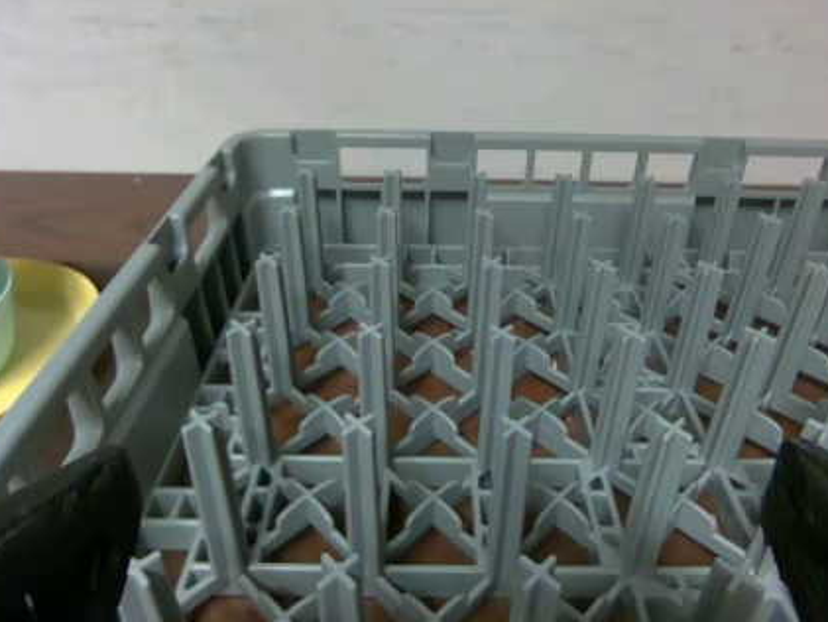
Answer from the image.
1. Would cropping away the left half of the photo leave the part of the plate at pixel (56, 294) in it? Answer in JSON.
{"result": "no"}
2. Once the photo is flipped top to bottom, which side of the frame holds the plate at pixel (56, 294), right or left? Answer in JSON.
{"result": "left"}
